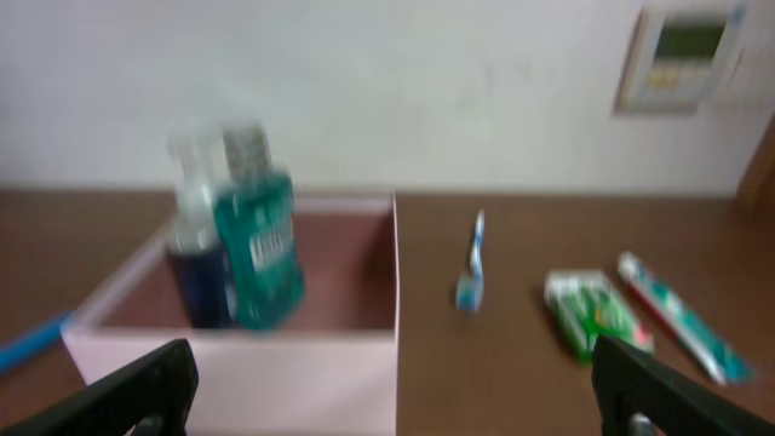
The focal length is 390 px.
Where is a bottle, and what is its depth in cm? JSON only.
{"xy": [254, 206], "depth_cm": 29.1}
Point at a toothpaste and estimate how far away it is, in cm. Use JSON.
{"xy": [728, 369], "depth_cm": 30.2}
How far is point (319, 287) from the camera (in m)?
0.40
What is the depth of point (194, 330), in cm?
34.4
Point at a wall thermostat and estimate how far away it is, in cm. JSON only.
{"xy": [684, 40], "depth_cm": 51.0}
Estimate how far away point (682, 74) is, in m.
0.53
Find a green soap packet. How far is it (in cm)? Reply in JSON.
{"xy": [585, 302], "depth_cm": 34.3}
